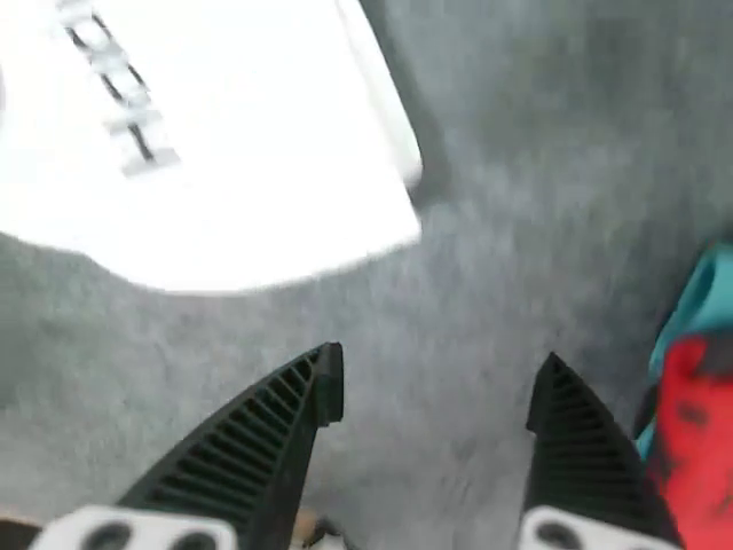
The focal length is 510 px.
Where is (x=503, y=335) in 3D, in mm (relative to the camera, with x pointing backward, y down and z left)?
(-221, 25, -54)

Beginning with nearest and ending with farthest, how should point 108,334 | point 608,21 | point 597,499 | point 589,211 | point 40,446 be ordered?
1. point 597,499
2. point 608,21
3. point 589,211
4. point 108,334
5. point 40,446

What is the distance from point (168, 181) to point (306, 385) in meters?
0.117

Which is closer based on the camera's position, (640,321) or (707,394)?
(707,394)

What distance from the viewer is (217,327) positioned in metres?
0.223

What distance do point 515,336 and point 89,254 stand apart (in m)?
0.179

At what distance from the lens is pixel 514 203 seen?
196 millimetres

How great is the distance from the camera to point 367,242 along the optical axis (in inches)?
8.04

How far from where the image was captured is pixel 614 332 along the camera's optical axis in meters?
0.219

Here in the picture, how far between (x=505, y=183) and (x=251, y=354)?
0.130 metres

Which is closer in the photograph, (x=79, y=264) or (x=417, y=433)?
(x=79, y=264)

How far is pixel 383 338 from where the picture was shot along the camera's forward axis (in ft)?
0.733

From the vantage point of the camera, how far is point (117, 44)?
0.173 meters

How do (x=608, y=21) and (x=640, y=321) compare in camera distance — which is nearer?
(x=608, y=21)

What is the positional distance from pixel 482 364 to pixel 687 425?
0.079m

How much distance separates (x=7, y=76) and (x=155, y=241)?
0.074 m

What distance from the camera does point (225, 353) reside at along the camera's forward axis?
22.9cm

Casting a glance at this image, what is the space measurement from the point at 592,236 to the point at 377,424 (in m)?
0.127

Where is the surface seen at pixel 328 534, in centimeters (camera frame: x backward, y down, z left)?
(-27.4, 13.7, 2.6)

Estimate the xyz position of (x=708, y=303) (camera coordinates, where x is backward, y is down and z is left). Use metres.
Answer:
(-0.185, 0.010, -0.118)

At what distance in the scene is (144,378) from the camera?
23.6 cm

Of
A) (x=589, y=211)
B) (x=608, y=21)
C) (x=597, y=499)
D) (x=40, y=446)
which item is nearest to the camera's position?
(x=597, y=499)

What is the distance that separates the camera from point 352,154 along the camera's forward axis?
7.40 inches
